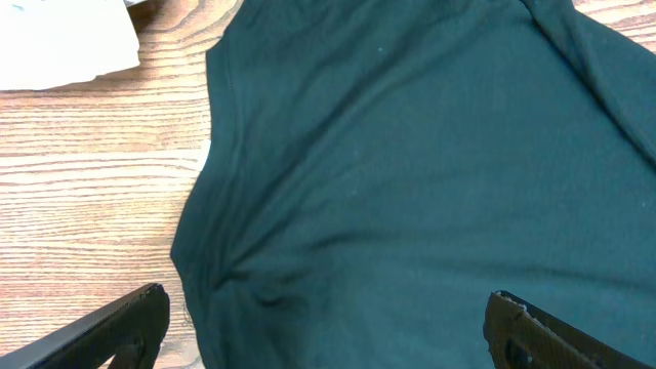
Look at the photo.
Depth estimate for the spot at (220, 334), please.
10.9 in
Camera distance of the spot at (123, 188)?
10.7 in
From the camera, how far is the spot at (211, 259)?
10.9 in
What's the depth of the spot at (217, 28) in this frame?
10.7 in
